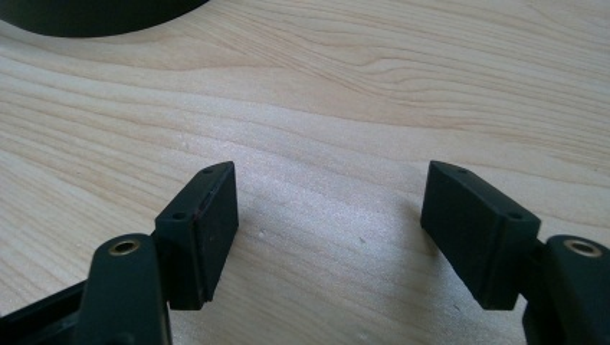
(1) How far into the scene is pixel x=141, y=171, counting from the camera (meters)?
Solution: 0.116 m
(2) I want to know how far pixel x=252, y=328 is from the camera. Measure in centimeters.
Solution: 9.1 cm
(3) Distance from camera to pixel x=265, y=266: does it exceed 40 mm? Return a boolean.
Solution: true
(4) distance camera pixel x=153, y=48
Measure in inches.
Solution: 5.8 in
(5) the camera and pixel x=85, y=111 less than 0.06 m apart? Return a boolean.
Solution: false
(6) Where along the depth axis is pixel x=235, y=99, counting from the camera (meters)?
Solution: 0.132 m
